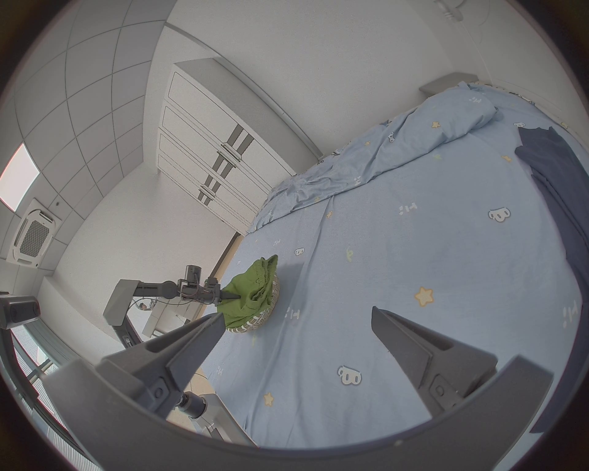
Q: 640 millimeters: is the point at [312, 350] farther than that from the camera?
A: nope
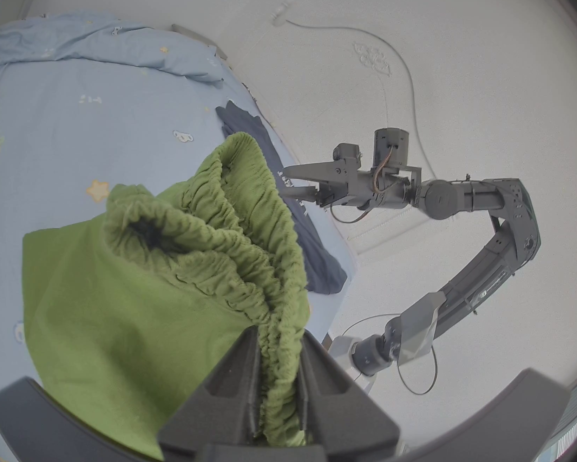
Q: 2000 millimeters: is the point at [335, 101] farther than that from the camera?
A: nope
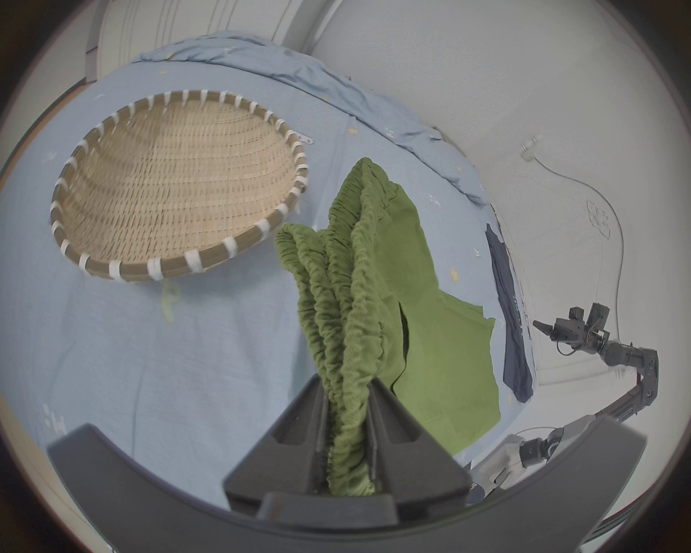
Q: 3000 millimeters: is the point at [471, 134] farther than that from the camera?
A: nope
